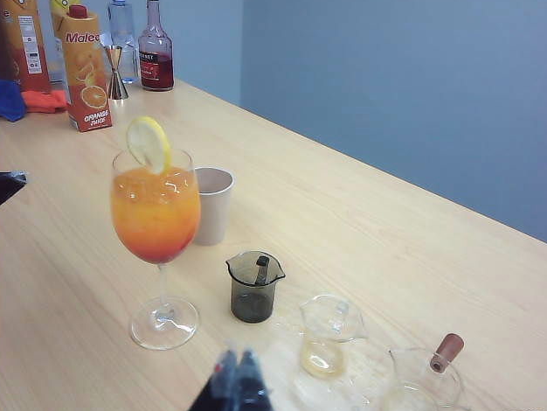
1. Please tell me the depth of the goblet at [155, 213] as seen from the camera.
0.33 meters.
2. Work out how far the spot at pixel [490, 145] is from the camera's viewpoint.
1.55 meters.
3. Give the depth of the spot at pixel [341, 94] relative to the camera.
2.08 meters.
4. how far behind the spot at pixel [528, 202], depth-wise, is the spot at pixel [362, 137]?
0.54 meters.
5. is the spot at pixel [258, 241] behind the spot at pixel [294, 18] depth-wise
No.
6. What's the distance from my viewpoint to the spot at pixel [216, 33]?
2.49 meters.
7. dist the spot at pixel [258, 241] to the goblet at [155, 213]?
0.27 meters.
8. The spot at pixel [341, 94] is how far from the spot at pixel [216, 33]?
0.96 meters.
